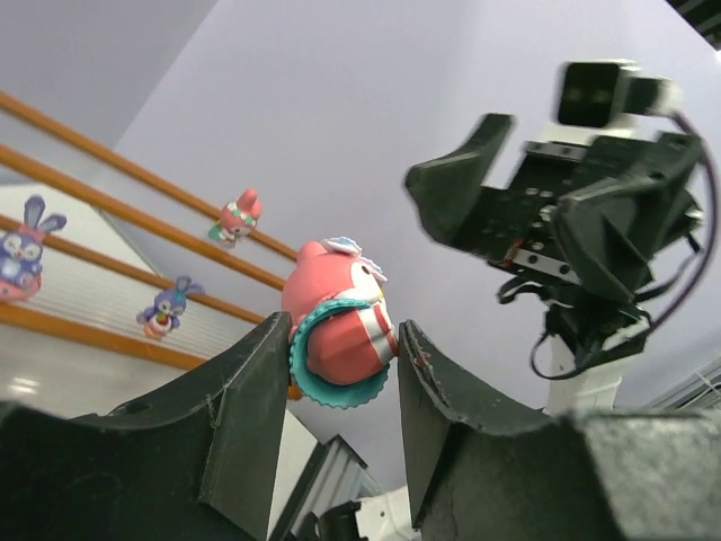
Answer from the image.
Camera-to-surface at x=652, y=204 range? Answer: About 23.1 cm.
Camera-to-surface at x=70, y=230 range? Answer: About 76.9 cm.
Camera-to-surface at x=56, y=382 range? Answer: About 56.8 cm.
Camera-to-surface at x=482, y=78 range? Answer: About 72.0 cm.
Camera-to-surface at x=217, y=123 range? Answer: About 83.6 cm.
Camera-to-surface at x=233, y=17 range? Answer: About 78.5 cm.
Depth of the surface at x=261, y=51 from the viewer? Answer: About 78.8 cm.
How far apart are the surface at x=652, y=204 and the surface at x=261, y=51 in real space, point to point? Answer: About 74.2 cm.
